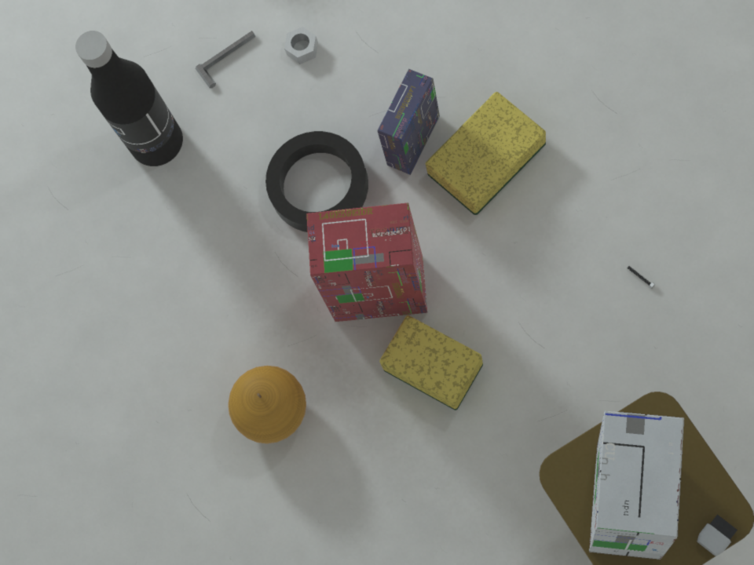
How far is the sponge seen at (431, 362) from where the picture was taken?
A. 1.4 m B. 0.7 m
=> A
What distance separates the nut seen at (299, 37) from the camera?
A. 1.5 m B. 0.9 m C. 0.5 m
=> A
Is distance camera to the hex key seen at (220, 56) smaller than 2.4 m?
A. Yes B. No
=> A
Work out how far the box seen at (409, 122) is from the camera's viewpoint.
A. 0.7 m B. 1.4 m C. 0.4 m D. 1.0 m
=> B
Compute the depth of the spot at pixel (432, 323) in camera coordinates.
A. 2.2 m B. 5.2 m C. 1.4 m D. 3.4 m
=> C
How far is the spot at pixel (144, 293) from me, looking through this camera?
A. 0.6 m B. 1.5 m C. 1.0 m D. 0.4 m
=> B
How distant is the box seen at (409, 122) from the spot at pixel (191, 99)?
A. 0.3 m B. 0.5 m
=> A
